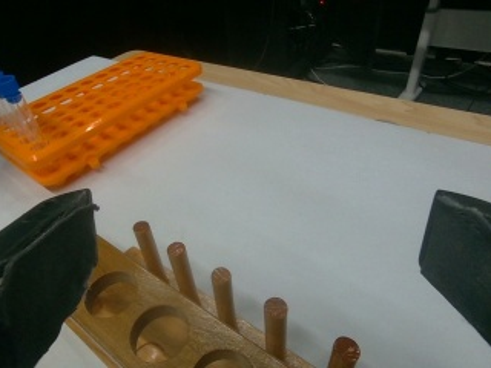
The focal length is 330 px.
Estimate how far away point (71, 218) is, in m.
0.074
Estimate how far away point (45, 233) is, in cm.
6.6
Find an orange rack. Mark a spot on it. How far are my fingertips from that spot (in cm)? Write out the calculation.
Where the fingertips would meet: at (249, 203), depth ≈ 11.2 cm
Orange rack: at (94, 115), depth ≈ 36.2 cm
Ahead = object depth - fingertip depth = 36.2 - 11.2 = 25.0 cm
Right of the fingertips ≈ -14.9 cm
Down from the fingertips ≈ -8.0 cm
Distance = √(ahead² + right² + down²) = √(25.0² + (-14.9)² + (-8.0)²) = 30.2 cm
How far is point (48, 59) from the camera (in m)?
1.179
